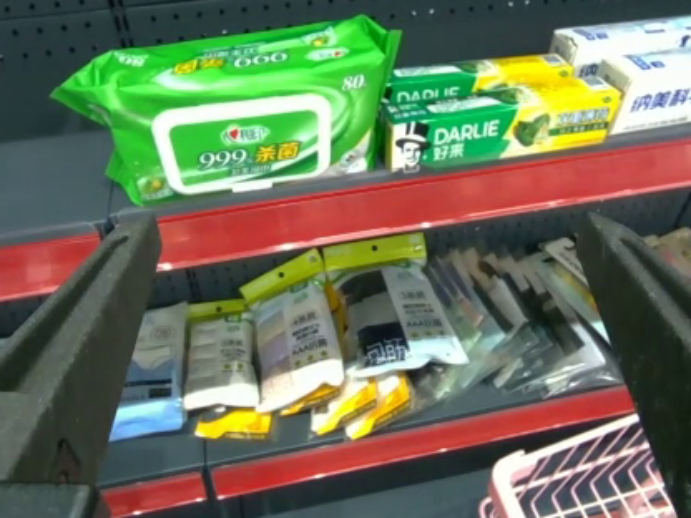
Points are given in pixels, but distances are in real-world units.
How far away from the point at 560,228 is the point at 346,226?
0.744 m

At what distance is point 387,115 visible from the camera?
1.349ft

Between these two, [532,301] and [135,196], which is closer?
[135,196]

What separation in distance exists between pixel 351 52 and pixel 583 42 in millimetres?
232

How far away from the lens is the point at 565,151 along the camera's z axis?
0.456 m

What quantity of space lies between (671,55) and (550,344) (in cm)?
64.7

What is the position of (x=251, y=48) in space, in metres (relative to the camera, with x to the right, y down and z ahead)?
(-0.064, -0.143, 0.366)

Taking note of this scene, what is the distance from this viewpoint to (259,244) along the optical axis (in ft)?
1.405

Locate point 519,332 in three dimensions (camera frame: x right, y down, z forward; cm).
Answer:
(31.0, 13.2, 99.0)

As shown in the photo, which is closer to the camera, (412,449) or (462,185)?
(462,185)

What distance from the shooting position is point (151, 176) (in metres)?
0.376

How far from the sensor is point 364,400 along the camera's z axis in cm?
81.4

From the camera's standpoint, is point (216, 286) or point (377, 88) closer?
point (377, 88)

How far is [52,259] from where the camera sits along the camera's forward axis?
1.296ft

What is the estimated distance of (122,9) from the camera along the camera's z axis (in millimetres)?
553

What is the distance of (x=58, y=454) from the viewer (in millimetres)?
80

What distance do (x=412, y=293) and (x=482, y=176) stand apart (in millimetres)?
452
